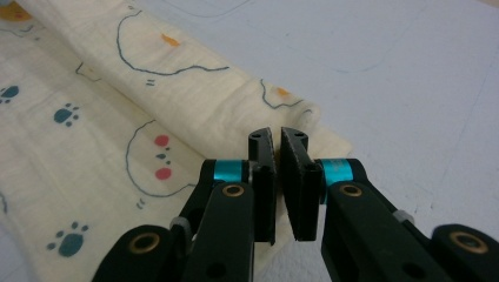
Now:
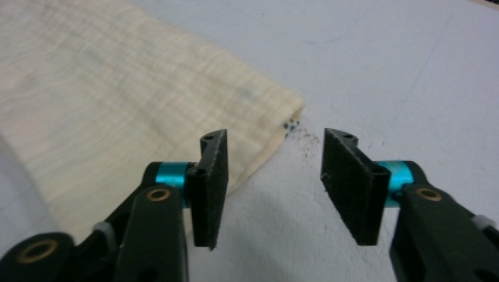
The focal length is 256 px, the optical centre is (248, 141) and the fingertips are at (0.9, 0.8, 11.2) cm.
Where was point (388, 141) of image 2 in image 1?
[438, 204]
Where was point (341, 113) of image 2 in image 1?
[382, 165]
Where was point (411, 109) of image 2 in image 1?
[463, 161]
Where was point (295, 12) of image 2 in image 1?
[324, 32]
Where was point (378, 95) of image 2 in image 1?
[423, 142]
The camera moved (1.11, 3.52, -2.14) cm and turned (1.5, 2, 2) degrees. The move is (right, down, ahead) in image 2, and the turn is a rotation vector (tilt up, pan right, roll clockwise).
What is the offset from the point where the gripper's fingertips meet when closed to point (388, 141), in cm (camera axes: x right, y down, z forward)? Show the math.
In image 1: (438, 204)
Lens distortion: small
Without the rotation = (438, 204) rotated by (-1.5, -2, -2) degrees = (428, 203)
Shift in y = 203 - 141 = 62 px
Pixels from centre = 203 - 141 = 62 px
Depth = (focal length × move down - pixels from centre × move ahead) / shift = (256 × 3.52 - 62 × (-2.14)) / 62 = (901.12 - (-132.68)) / 62 = 1033.8 / 62 = 16.7 cm
Right of the camera = (x - centre x) × depth / focal length = (388 - 248) × 16.7 / 256 = 9.1 cm
Down from the camera = (y - centre y) × depth / focal length = (141 - 141) × 16.7 / 256 = 0.0 cm
Offset = (right, down, depth) - fingertips = (9.1, 0.0, 16.7) - (0.9, 0.8, 11.2) = (8.2, -0.8, 5.5) cm
Between the fingers? no
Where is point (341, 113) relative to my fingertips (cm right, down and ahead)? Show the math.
In image 1: (382, 165)
Lens distortion: small
Without the rotation = (382, 165) rotated by (-1.5, -2, -2) degrees = (372, 167)
Shift in y = 167 - 113 = 54 px
Pixels from centre = 167 - 141 = 26 px
Depth = (focal length × move down - pixels from centre × move ahead) / shift = (256 × 3.52 - 26 × (-2.14)) / 54 = (901.12 - (-55.64)) / 54 = 956.76 / 54 = 17.7 cm
Right of the camera = (x - centre x) × depth / focal length = (341 - 248) × 17.7 / 256 = 6.4 cm
Down from the camera = (y - centre y) × depth / focal length = (113 - 141) × 17.7 / 256 = -1.9 cm
Offset = (right, down, depth) - fingertips = (6.4, -1.9, 17.7) - (0.9, 0.8, 11.2) = (5.5, -2.7, 6.5) cm
Between the fingers? no
